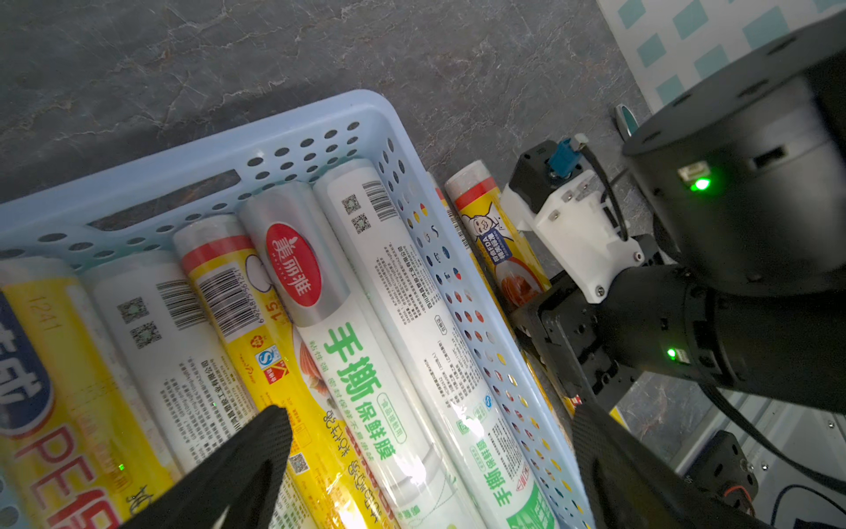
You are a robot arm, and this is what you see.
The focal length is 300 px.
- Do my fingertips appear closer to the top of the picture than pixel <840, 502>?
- Yes.
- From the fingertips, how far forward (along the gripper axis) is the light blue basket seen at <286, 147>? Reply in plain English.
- Close to 109 mm.
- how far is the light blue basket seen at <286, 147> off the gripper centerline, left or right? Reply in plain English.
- Roughly 77 mm to the left for the light blue basket seen at <286, 147>.
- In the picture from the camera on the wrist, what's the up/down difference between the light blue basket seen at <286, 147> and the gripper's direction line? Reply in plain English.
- I'd say 65 mm up.
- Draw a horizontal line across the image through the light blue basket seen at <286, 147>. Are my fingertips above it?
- No.
